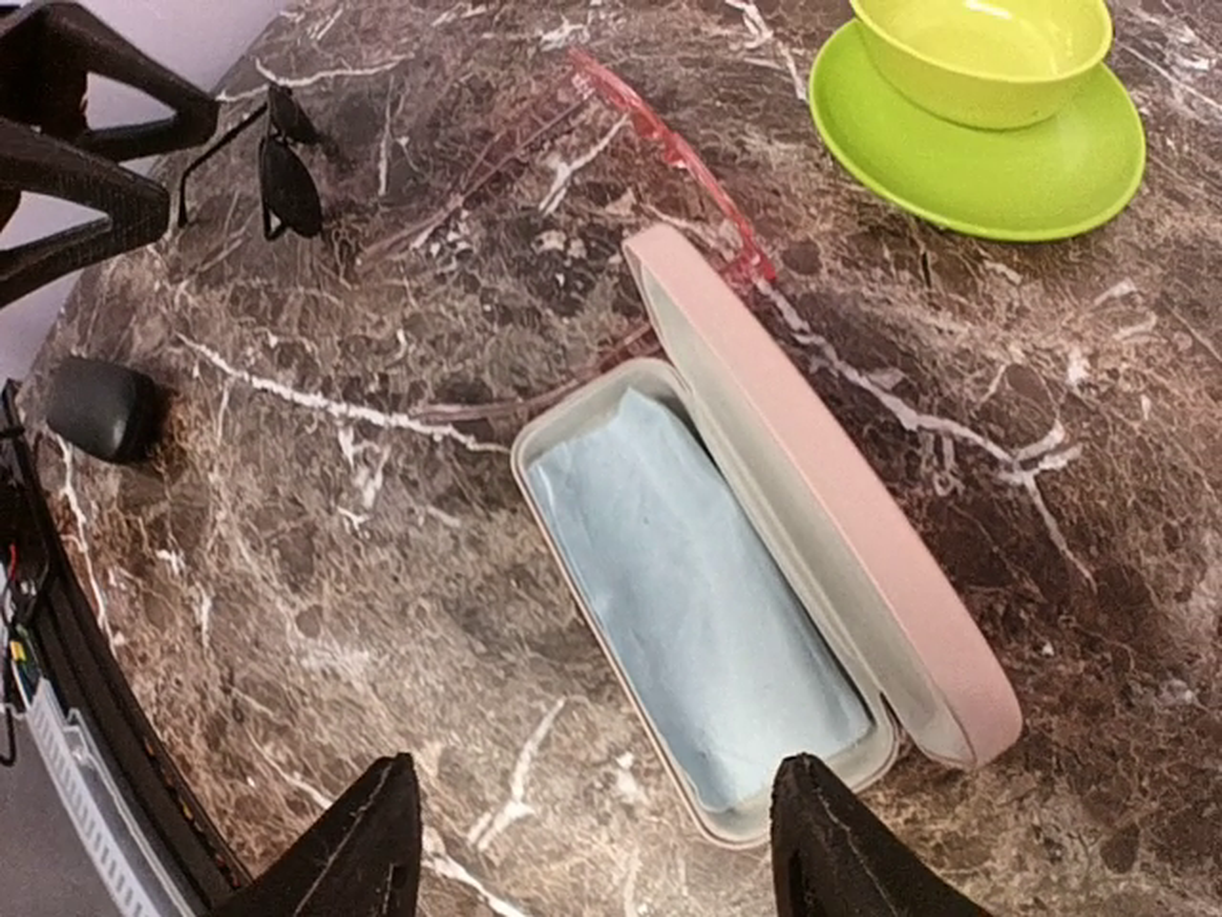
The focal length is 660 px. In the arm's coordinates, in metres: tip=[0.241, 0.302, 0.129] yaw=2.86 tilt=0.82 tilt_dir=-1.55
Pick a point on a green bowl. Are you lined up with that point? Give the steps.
Green bowl: pixel (1054, 42)
Going straight down, the gripper lands at: (707, 730)
Offset right in the image ≈ 0.186 m
Offset up in the image ≈ 0.254 m
Image right, in the arm's axes = (cos(yaw), sin(yaw)) = (cos(2.86), sin(2.86)) = (-0.961, 0.278)
Image up, in the arm's axes = (-sin(yaw), cos(yaw)) = (-0.278, -0.961)
Move = offset right × image right + offset up × image up = 0.186 × (-0.961, 0.278) + 0.254 × (-0.278, -0.961) = (-0.249, -0.192) m
New position = tip + move = (0.241, 0.302) + (-0.249, -0.192) = (-0.008, 0.110) m
Length of the move = √((-0.249)² + (-0.192)²) = 0.314 m
Lined up (within 0.02 m)? 0.314 ≥ 0.02, so no
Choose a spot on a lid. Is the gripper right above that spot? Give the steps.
Lid: pixel (812, 495)
Going straight down, the gripper lands at: (707, 730)
Offset right in the image ≈ 0.036 m
Offset up in the image ≈ 0.054 m
Image right, in the arm's axes = (cos(yaw), sin(yaw)) = (cos(2.86), sin(2.86)) = (-0.961, 0.278)
Image up, in the arm's axes = (-sin(yaw), cos(yaw)) = (-0.278, -0.961)
Move = offset right × image right + offset up × image up = 0.036 × (-0.961, 0.278) + 0.054 × (-0.278, -0.961) = (-0.050, -0.042) m
New position = tip + move = (0.241, 0.302) + (-0.050, -0.042) = (0.191, 0.260) m
Length of the move = √((-0.050)² + (-0.042)²) = 0.065 m
Lined up (within 0.02 m)? 0.065 ≥ 0.02, so no
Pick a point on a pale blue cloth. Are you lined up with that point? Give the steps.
Pale blue cloth: pixel (732, 669)
Going straight down, the gripper lands at: (707, 730)
Offset right in the image ≈ 0.008 m
Offset up in the image ≈ 0.019 m
Image right, in the arm's axes = (cos(yaw), sin(yaw)) = (cos(2.86), sin(2.86)) = (-0.961, 0.278)
Image up, in the arm's axes = (-sin(yaw), cos(yaw)) = (-0.278, -0.961)
Move = offset right × image right + offset up × image up = 0.008 × (-0.961, 0.278) + 0.019 × (-0.278, -0.961) = (-0.013, -0.016) m
New position = tip + move = (0.241, 0.302) + (-0.013, -0.016) = (0.228, 0.286) m
Length of the move = √((-0.013)² + (-0.016)²) = 0.021 m
Lined up (within 0.02 m)? 0.021 ≥ 0.02, so no
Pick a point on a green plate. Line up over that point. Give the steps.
Green plate: pixel (1041, 182)
Going straight down, the gripper lands at: (707, 730)
Offset right in the image ≈ 0.155 m
Offset up in the image ≈ 0.188 m
Image right, in the arm's axes = (cos(yaw), sin(yaw)) = (cos(2.86), sin(2.86)) = (-0.961, 0.278)
Image up, in the arm's axes = (-sin(yaw), cos(yaw)) = (-0.278, -0.961)
Move = offset right × image right + offset up × image up = 0.155 × (-0.961, 0.278) + 0.188 × (-0.278, -0.961) = (-0.201, -0.138) m
New position = tip + move = (0.241, 0.302) + (-0.201, -0.138) = (0.040, 0.164) m
Length of the move = √((-0.201)² + (-0.138)²) = 0.244 m
Lined up before the move (within 0.02 m)? 0.244 ≥ 0.02, so no
